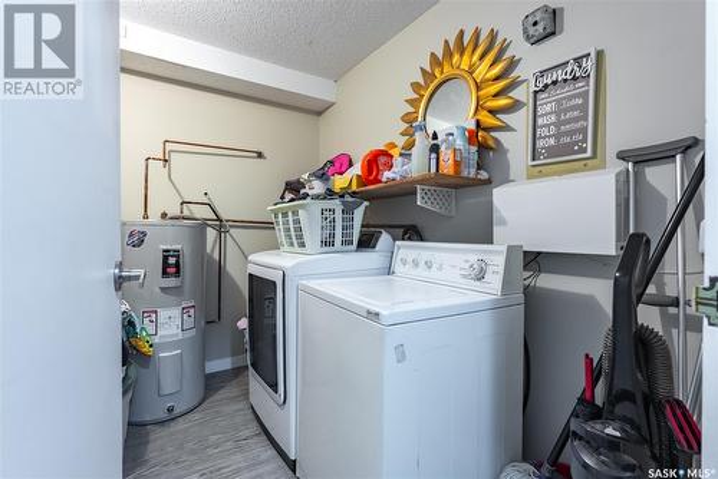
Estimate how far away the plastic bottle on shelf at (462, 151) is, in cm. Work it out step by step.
Edges: (460, 126), (463, 176)
Actual span ≈ 24.5 cm
Apparent span = sqrt((463 - 460)^2 + (176 - 126)^2) = 50 px
Focal length ≈ 330 px
Distance = focal length * actual span / apparent span = 330 * 24.5 / 50 = 161.7 cm
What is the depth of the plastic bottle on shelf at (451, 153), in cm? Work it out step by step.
Edges: (451, 131), (449, 175)
Actual span ≈ 20.7 cm
Apparent span = sqrt((451 - 449)^2 + (175 - 131)^2) = 44 px
Distance = focal length * actual span / apparent span = 330 * 20.7 / 44 = 155.2 cm
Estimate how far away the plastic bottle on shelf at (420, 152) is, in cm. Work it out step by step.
Edges: (422, 121), (419, 175)
Actual span ≈ 28.0 cm
Apparent span = sqrt((422 - 419)^2 + (175 - 121)^2) = 54 px
Distance = focal length * actual span / apparent span = 330 * 28.0 / 54 = 171.1 cm
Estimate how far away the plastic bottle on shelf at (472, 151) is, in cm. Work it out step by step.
Edges: (472, 127), (473, 176)
Actual span ≈ 24.2 cm
Apparent span = sqrt((473 - 472)^2 + (176 - 127)^2) = 49 px
Distance = focal length * actual span / apparent span = 330 * 24.2 / 49 = 163.0 cm
